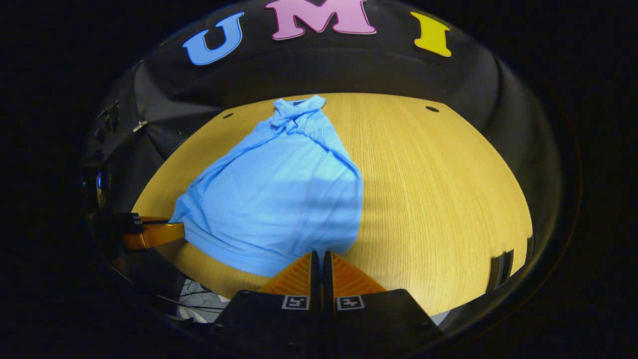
The nearer to the camera, of the point at <323, 115> and the point at <314, 175>, is the point at <314, 175>.
The straight-line distance between the point at <448, 212> and the point at <314, 175> is 20.3 cm.
Of the two, the point at <391, 116> and the point at <412, 133>, the farther is the point at <391, 116>.
As the crow flies, the point at <403, 86> to the point at <323, 115> is 40.8 cm.
The point at <336, 177> is at a depth of 22.5 cm.
The z-distance from the camera to the point at <403, 86> is 44.7 cm.
